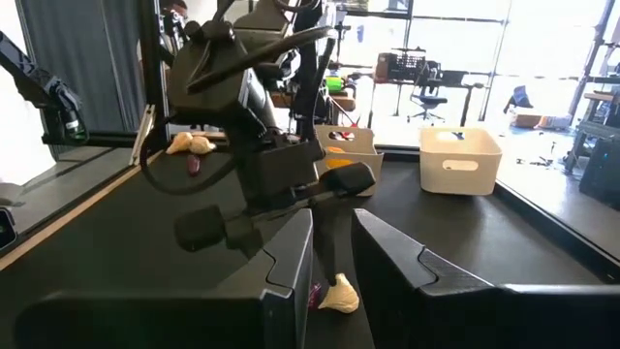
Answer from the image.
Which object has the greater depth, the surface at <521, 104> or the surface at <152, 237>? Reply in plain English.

In terms of distance to the camera, between the surface at <521, 104> and the surface at <152, 237> the larger belongs to the surface at <521, 104>.

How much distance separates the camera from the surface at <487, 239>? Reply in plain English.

The scene depth at the surface at <487, 239> is 44.2 cm.

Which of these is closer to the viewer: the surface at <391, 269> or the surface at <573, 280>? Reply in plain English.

Checking the surface at <391, 269> against the surface at <573, 280>, the one with less depth is the surface at <391, 269>.

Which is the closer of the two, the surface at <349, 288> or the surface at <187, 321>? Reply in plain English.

Looking at the surface at <349, 288> and the surface at <187, 321>, what sits nearer the lens is the surface at <187, 321>.

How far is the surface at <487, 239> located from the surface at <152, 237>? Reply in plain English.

Straight-line distance, the surface at <487, 239> to the surface at <152, 237>: 46.1 cm.

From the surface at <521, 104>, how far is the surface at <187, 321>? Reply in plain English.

The real-world distance between the surface at <521, 104> and the surface at <187, 321> is approximately 423.6 cm.

